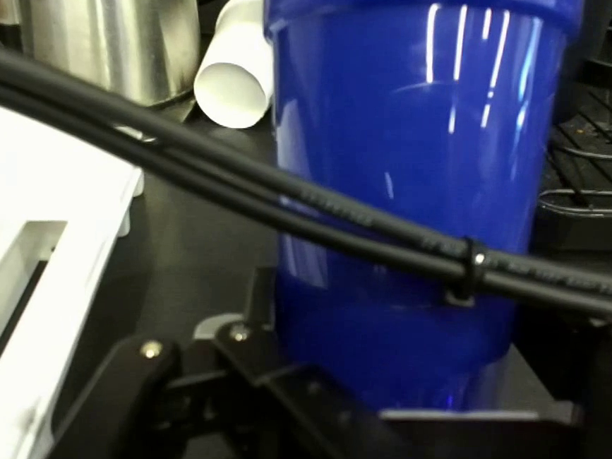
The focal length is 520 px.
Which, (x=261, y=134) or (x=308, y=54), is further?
(x=261, y=134)

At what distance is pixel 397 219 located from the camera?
0.338ft

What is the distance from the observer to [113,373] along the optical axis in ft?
0.335

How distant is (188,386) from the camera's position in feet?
0.359

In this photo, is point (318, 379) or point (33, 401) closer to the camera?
point (318, 379)

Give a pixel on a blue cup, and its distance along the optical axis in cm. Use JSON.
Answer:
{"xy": [397, 145], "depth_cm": 10.9}

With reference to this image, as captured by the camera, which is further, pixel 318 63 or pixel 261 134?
pixel 261 134

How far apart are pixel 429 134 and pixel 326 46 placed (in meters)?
0.029

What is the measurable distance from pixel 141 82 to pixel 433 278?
308 millimetres

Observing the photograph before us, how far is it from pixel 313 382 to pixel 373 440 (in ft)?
0.060

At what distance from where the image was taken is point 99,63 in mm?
338

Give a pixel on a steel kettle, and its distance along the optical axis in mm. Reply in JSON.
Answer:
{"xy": [116, 39], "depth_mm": 335}

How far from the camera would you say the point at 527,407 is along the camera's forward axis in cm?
22.9

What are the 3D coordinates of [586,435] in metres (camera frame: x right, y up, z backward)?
(0.044, -0.032, -0.081)

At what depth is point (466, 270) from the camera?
0.104m

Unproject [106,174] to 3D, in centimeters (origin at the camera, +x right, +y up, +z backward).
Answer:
(-9.5, 2.7, -24.7)

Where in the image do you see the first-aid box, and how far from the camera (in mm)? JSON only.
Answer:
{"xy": [10, 158], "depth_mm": 225}

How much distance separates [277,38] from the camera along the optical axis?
0.123m

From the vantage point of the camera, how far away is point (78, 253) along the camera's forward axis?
0.677ft

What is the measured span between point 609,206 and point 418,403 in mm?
242
